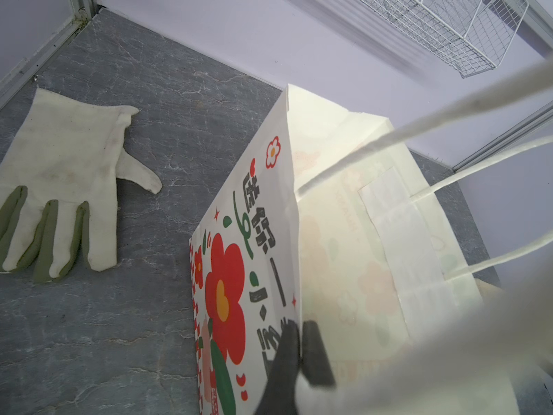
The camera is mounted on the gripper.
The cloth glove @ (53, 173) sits 32.6 cm from the camera.
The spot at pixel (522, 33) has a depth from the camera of 49.5 cm.
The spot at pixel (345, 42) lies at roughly 54.7 cm from the camera.
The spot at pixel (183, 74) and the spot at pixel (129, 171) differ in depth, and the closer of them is the spot at pixel (129, 171).
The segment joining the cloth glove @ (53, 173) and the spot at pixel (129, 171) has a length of 8.3 cm.
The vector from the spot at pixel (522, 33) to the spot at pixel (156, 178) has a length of 84.7 cm.
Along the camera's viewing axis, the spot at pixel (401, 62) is 57.5 cm out.
